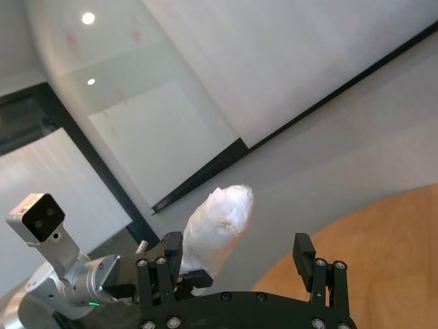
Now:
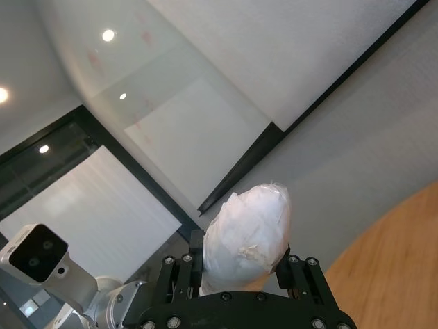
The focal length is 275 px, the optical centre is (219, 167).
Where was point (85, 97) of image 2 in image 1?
[51, 75]
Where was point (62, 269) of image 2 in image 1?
[56, 235]
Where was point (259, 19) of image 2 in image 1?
[245, 51]
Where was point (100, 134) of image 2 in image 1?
[60, 116]
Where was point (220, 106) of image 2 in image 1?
[195, 115]
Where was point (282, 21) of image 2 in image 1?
[264, 57]
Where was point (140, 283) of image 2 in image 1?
[118, 257]
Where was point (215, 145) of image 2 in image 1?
[183, 148]
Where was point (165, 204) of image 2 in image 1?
[118, 198]
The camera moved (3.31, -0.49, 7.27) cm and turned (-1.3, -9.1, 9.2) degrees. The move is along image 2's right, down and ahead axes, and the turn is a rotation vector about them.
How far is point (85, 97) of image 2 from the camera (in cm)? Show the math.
Same point in image 1: (51, 75)
Lens distortion: small
With the camera's turn undone = (51, 75) rotated by (1.3, 9.1, -9.2) degrees = (93, 99)
Disparity in x = 93 - 85 = 8 px, too small to triangulate
Depth by eye: about 215.1 cm
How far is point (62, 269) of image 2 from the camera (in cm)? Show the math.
Same point in image 1: (56, 235)
Lens distortion: small
With the camera's turn undone = (56, 235) rotated by (1.3, 9.1, -9.2) degrees = (122, 244)
Disparity in x = 122 - 62 = 60 px
Pixels from centre = 122 - 219 = -97 px
Depth = (focal length * move right - pixels from centre * move ahead) / disparity = (275 * 3.31 - (-97) * 7.27) / 60 = (910.25 - (-705.19)) / 60 = 1615.44 / 60 = 26.9 cm
